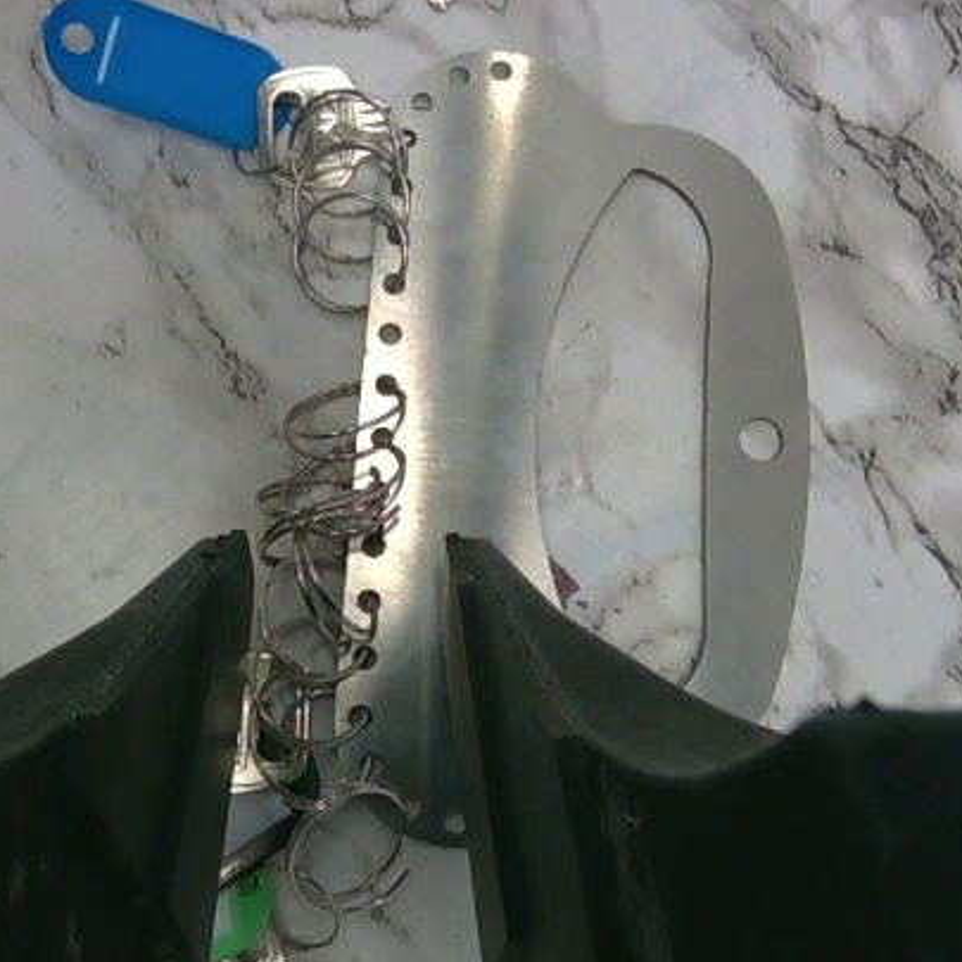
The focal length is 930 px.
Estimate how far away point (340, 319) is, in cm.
18.3
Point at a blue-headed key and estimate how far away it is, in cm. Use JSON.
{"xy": [119, 53], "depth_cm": 18.1}
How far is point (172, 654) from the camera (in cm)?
9.7
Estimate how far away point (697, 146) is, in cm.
18.4
